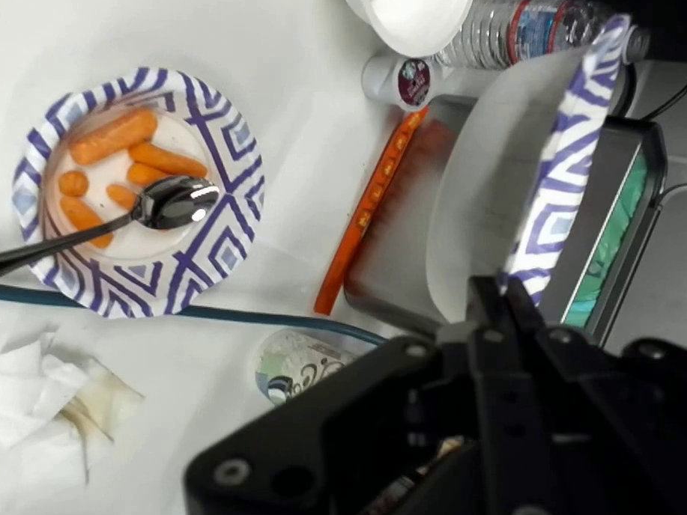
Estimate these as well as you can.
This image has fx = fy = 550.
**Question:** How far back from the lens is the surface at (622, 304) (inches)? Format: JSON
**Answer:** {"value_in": 19.4}

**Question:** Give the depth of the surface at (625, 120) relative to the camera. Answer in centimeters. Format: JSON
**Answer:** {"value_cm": 43.6}

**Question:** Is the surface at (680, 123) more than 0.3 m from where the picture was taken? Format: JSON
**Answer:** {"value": true}

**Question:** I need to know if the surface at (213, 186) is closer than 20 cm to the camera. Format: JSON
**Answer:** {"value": false}

